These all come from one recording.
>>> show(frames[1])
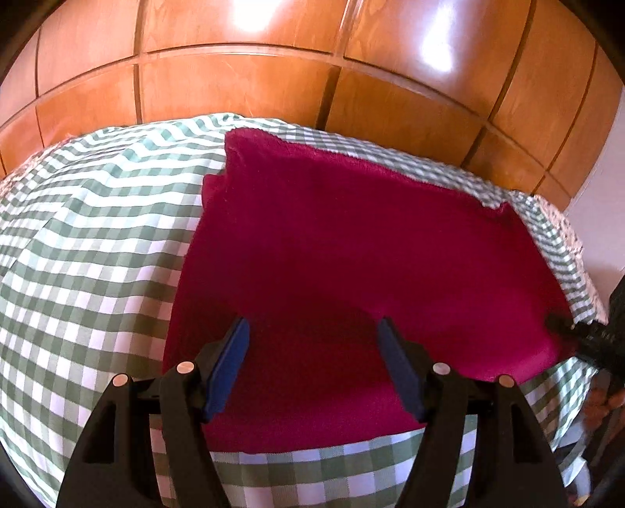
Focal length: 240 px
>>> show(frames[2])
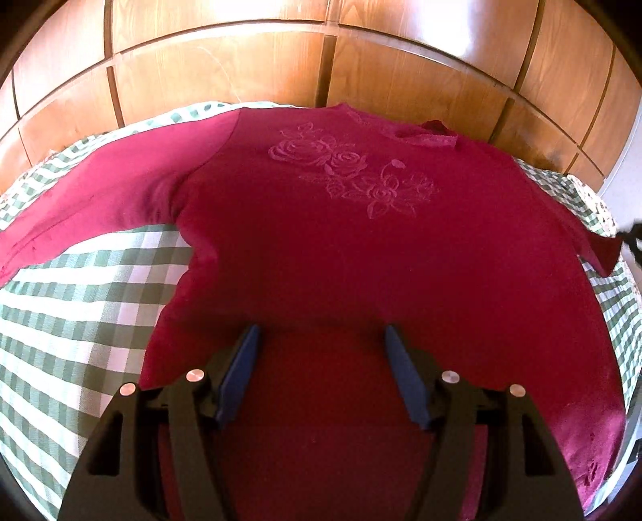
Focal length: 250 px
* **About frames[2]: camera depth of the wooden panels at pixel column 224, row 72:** 0.30 m
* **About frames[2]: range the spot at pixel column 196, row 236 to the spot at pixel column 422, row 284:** 0.14 m
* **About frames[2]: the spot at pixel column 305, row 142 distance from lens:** 0.20 m
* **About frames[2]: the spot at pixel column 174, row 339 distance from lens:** 0.10 m
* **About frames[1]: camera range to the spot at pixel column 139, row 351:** 0.11 m
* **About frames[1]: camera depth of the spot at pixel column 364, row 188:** 0.21 m
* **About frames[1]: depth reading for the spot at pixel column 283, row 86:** 0.34 m
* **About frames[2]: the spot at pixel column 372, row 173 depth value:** 0.19 m
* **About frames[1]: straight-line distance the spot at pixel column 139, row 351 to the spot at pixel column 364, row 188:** 0.22 m
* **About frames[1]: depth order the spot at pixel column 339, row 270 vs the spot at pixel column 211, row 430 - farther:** the spot at pixel column 339, row 270
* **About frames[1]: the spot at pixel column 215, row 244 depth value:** 0.15 m
